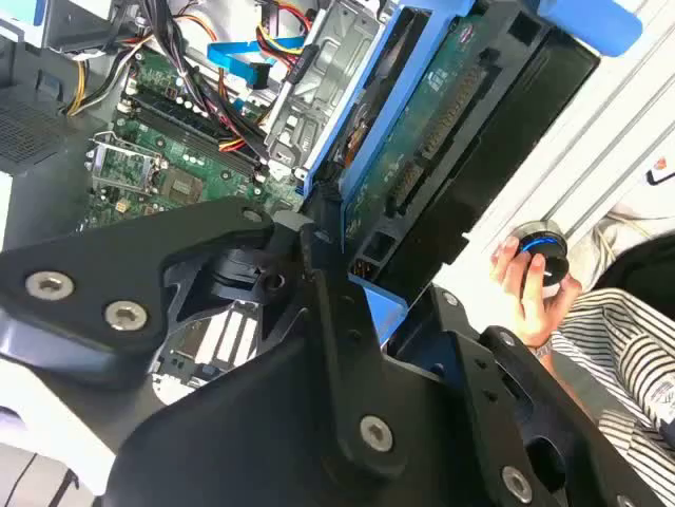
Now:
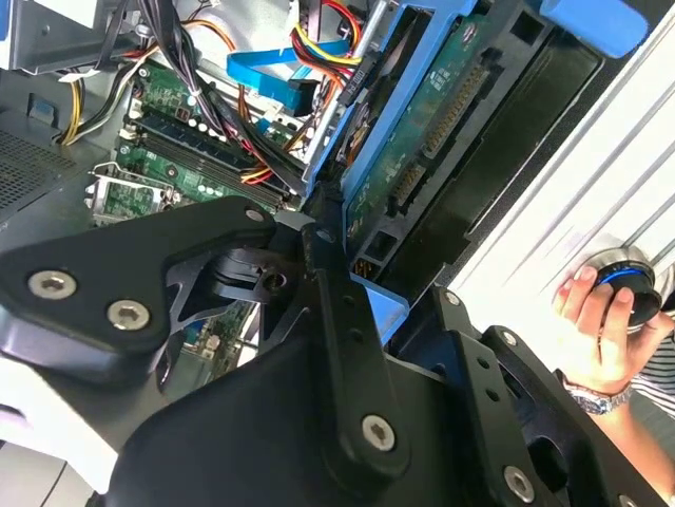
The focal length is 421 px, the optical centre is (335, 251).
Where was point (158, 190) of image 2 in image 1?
[148, 158]
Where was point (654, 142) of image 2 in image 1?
[562, 131]
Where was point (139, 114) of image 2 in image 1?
[134, 91]
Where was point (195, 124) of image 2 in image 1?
[182, 101]
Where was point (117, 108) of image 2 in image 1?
[115, 85]
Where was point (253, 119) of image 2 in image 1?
[231, 100]
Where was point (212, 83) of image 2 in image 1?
[196, 67]
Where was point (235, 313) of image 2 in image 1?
hidden
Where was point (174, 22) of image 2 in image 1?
[167, 15]
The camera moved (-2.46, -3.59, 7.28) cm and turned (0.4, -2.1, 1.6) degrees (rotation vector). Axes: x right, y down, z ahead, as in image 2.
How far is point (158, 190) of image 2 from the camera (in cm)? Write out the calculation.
Same point in image 1: (148, 158)
Lens distortion: small
With the camera's turn undone = (148, 158) rotated by (-0.4, 2.1, -1.6) degrees = (164, 167)
Shift in y = 167 - 190 = -23 px
Pixels from centre = 167 - 251 = -84 px
Depth = (focal length * move down - pixels from centre * move ahead) / shift = (421 * (-3.59) - (-84) * 7.28) / (-23) = (-1511.39 - (-611.52)) / (-23) = -899.87 / (-23) = 39.1 cm
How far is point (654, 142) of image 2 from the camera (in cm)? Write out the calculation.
Same point in image 1: (562, 131)
Lens distortion: small
With the camera's turn undone = (562, 131) rotated by (-0.4, 2.1, -1.6) degrees = (578, 125)
Shift in x = 578 - 654 = -76 px
Pixels from centre = 578 - 335 = 243 px
Depth = (focal length * move right - pixels from centre * move ahead) / shift = (421 * (-2.46) - 243 * 7.28) / (-76) = (-1035.66 - 1769.04) / (-76) = -2804.7 / (-76) = 36.9 cm
